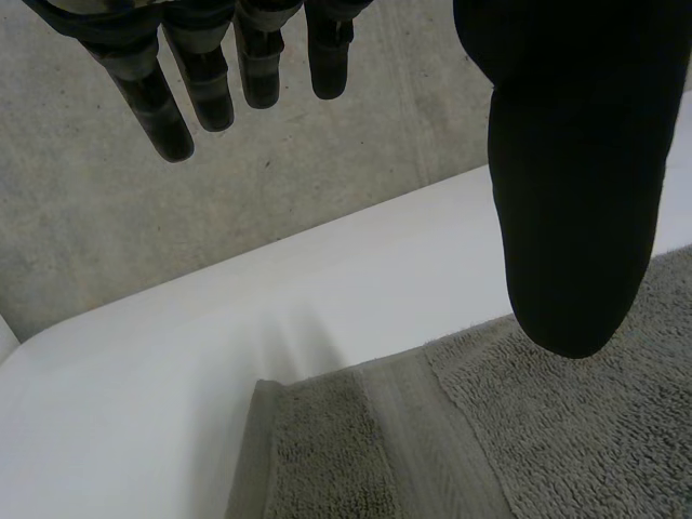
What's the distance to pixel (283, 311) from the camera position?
Estimated at 39 centimetres.
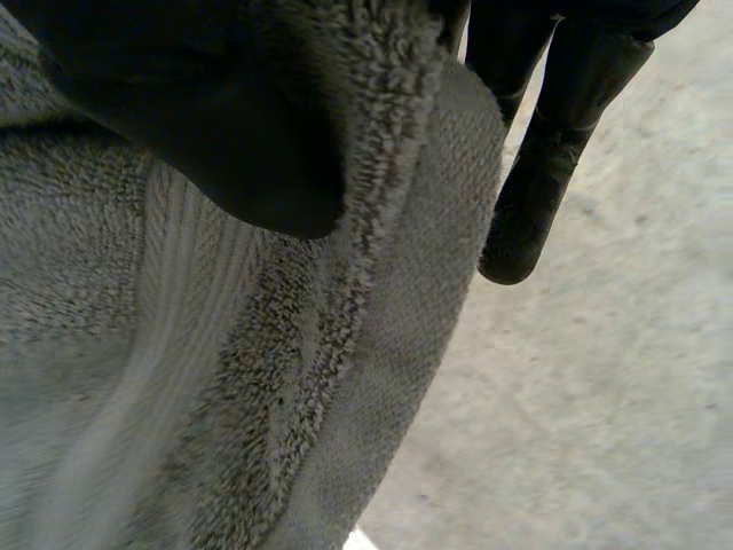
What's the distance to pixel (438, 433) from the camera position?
Estimated at 65 centimetres.
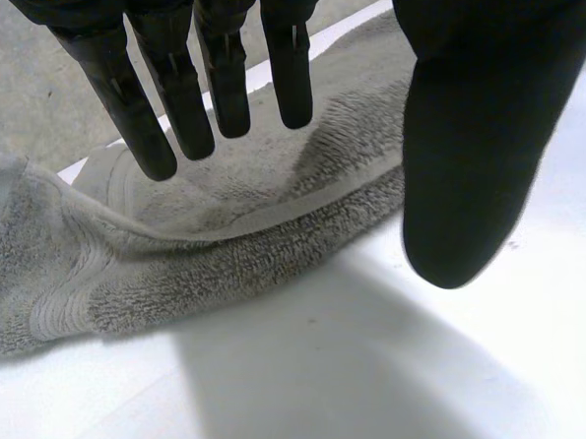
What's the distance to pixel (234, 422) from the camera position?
Estimated at 21 centimetres.
